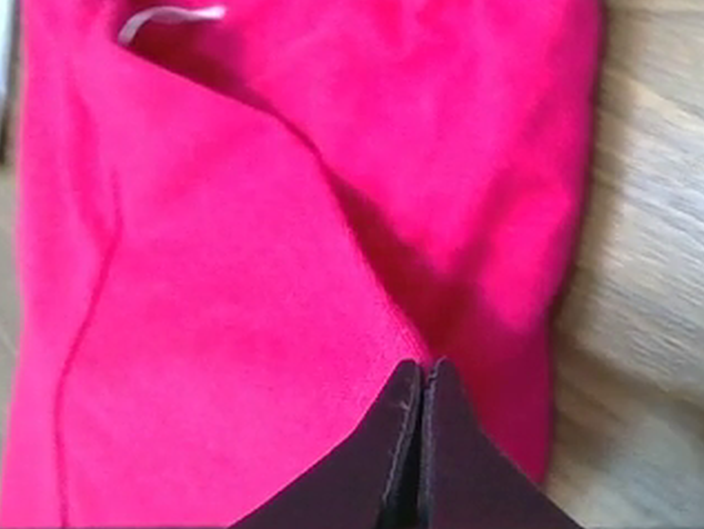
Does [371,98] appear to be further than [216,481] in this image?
No

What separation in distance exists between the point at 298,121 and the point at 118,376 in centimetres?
10.2

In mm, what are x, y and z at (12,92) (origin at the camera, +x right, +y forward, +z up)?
(-146, 398, 75)

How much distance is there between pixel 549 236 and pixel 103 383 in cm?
16.5

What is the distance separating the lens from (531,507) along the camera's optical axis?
0.084m

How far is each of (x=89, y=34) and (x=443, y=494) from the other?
0.217 m

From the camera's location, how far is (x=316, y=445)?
0.673 ft

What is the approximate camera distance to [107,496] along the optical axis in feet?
0.882

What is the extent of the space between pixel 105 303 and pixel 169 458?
6.4 cm

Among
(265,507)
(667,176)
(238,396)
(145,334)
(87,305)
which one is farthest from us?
(87,305)

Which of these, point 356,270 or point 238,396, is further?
point 238,396

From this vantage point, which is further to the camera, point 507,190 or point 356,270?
point 356,270

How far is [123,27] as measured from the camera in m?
0.263

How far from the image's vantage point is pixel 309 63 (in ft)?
0.703

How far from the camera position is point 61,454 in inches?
11.49

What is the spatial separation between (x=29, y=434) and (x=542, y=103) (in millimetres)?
240

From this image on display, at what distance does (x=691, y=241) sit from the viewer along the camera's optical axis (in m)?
0.149

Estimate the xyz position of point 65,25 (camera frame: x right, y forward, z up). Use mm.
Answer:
(-87, 279, 73)

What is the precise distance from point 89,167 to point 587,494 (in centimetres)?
20.2

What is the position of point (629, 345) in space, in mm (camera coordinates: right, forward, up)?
(52, 158, -15)

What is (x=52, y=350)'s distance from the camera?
0.999 ft

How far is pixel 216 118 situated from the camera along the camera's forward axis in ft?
0.790

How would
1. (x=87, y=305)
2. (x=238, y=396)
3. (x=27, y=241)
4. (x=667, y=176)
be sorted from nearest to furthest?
(x=667, y=176) < (x=238, y=396) < (x=87, y=305) < (x=27, y=241)
